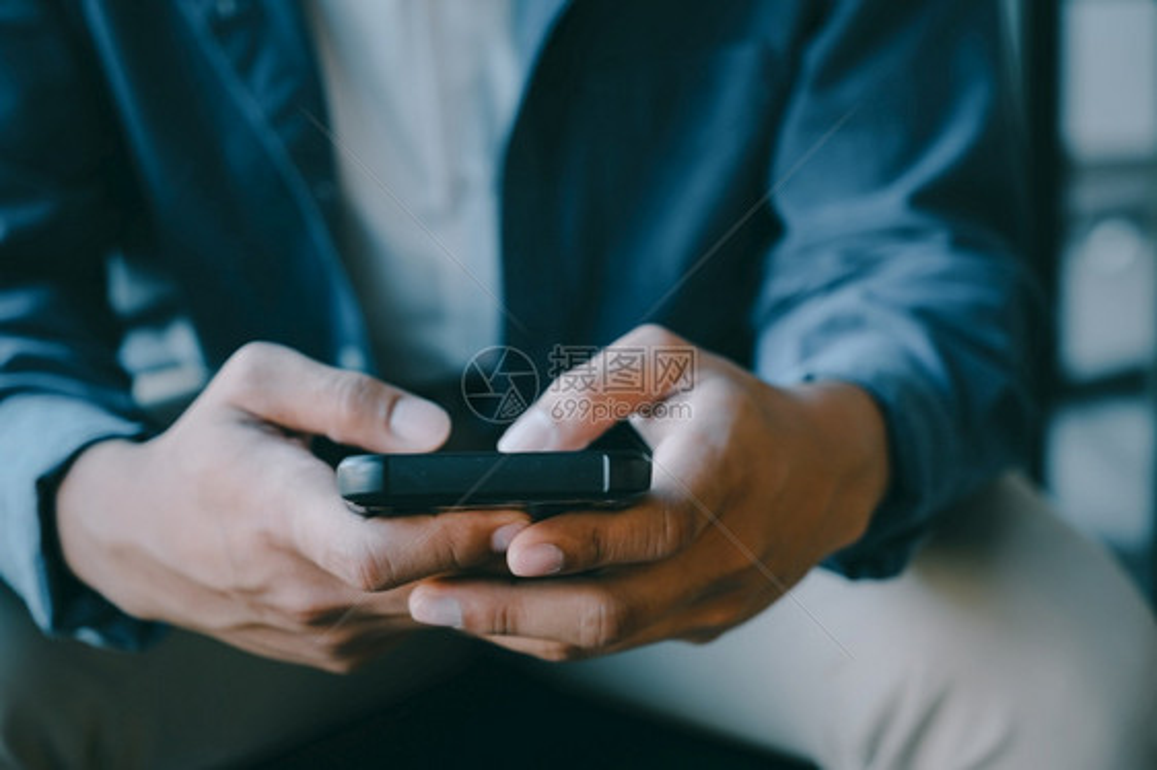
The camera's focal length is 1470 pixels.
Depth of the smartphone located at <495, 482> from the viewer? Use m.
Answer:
Approx. 0.450 m.
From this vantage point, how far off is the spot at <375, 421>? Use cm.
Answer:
Approx. 51.2 cm.
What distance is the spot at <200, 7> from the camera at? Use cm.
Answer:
Approx. 65.3 cm.
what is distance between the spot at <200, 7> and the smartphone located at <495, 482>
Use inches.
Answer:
Approx. 12.5 in.
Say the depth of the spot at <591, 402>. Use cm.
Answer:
Approx. 52.1 cm.
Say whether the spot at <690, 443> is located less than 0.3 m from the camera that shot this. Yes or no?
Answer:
No.
